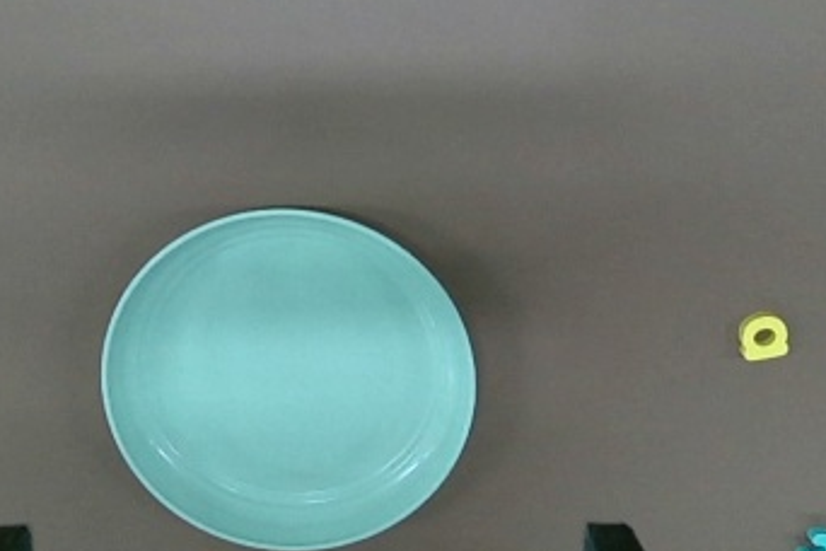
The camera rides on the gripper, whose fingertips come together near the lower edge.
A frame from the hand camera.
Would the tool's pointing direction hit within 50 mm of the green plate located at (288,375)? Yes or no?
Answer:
no
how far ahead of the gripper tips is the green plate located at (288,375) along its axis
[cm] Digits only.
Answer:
34.5
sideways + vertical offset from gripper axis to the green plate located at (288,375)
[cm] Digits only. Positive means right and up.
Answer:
[-3.5, -6.9]
